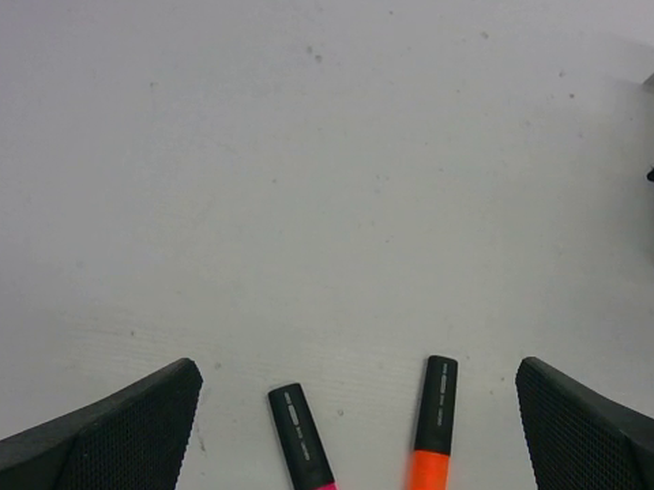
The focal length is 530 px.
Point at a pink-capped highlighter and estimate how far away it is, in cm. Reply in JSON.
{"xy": [309, 470], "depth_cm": 35.2}
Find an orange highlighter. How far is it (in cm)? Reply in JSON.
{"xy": [431, 456], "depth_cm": 37.6}
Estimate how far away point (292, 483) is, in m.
0.354
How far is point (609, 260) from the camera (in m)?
0.490
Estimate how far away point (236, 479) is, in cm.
35.3
